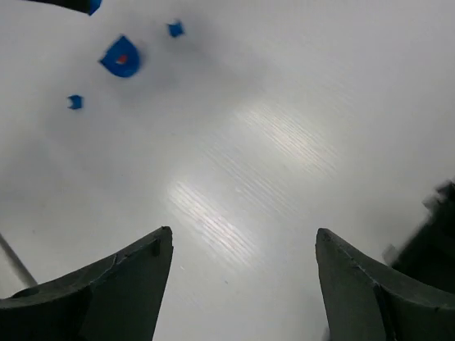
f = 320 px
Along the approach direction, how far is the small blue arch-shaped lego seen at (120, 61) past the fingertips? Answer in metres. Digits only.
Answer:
0.305
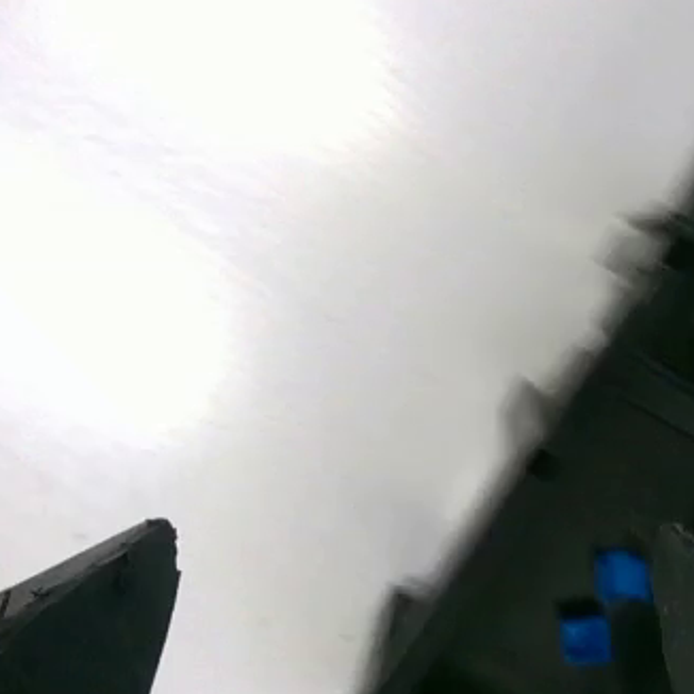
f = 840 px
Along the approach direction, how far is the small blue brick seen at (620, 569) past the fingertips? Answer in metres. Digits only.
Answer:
0.071
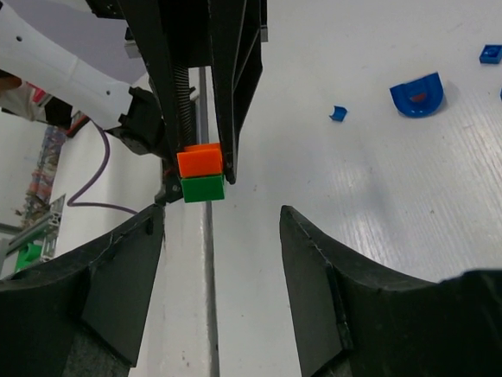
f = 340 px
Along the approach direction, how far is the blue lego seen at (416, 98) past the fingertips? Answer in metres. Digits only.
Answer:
0.205
